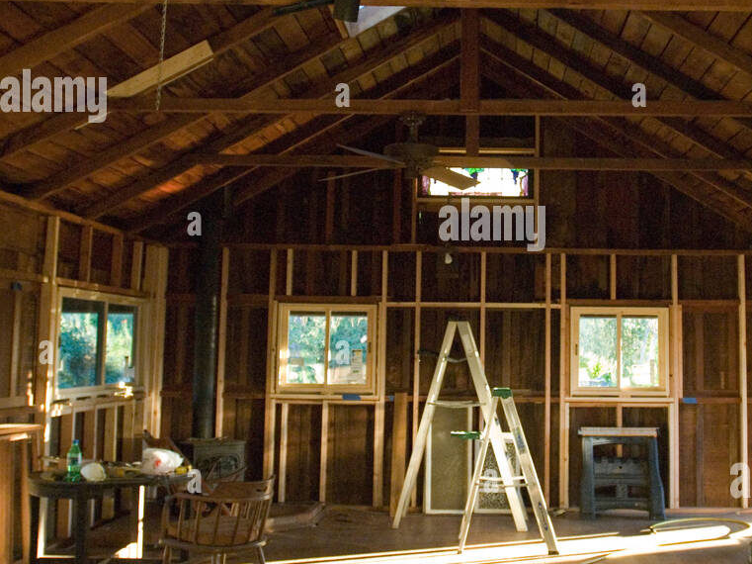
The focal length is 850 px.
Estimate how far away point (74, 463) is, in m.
5.816
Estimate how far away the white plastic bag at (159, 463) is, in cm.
635.5
